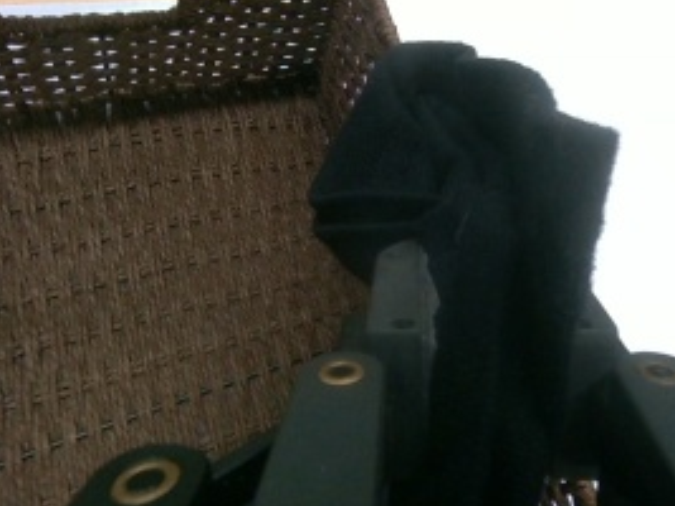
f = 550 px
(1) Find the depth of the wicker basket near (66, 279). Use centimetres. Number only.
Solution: 30.7
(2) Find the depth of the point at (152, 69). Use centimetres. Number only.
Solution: 33.8
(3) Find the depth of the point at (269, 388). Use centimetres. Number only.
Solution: 30.3
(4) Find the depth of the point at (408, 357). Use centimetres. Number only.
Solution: 7.9
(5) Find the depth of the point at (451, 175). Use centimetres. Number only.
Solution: 11.4
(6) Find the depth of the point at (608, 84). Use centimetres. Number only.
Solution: 46.4
